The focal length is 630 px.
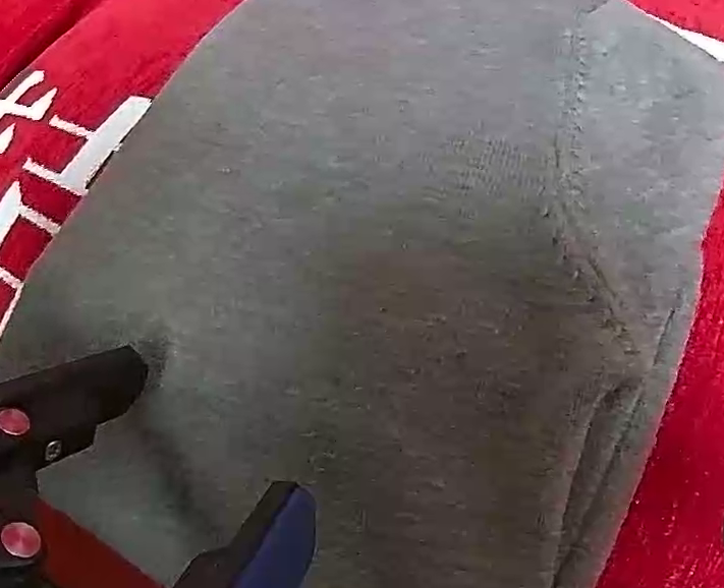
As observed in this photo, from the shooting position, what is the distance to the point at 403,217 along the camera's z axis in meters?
0.17

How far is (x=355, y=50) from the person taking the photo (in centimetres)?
22.2

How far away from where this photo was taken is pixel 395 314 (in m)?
0.16

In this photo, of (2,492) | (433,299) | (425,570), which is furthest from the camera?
(433,299)

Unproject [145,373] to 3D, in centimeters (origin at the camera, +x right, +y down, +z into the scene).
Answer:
(-5.6, 1.9, 15.2)

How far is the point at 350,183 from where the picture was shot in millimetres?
183

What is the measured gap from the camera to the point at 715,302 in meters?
0.20

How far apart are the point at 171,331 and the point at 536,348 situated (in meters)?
0.10

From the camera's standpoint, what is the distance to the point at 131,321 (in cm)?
17.0

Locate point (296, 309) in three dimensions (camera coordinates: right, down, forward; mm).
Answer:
(-17, 4, 167)

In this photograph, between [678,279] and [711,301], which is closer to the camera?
[678,279]

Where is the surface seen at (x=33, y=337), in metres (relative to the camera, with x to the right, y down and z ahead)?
(-0.106, 0.012, 0.180)

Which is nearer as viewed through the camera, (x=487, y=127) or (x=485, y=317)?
(x=485, y=317)

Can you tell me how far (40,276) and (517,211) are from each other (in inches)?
6.01

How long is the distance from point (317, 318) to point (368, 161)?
0.05m

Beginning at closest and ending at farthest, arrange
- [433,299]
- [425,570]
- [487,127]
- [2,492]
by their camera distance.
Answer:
[2,492]
[425,570]
[433,299]
[487,127]

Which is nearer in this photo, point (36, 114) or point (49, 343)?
point (49, 343)

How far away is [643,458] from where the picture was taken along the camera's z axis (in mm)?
143

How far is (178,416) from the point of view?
0.16m

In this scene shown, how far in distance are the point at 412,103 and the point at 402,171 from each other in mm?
31

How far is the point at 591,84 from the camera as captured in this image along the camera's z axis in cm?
19.5

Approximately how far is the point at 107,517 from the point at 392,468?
8.7cm

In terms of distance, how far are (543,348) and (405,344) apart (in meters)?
0.03
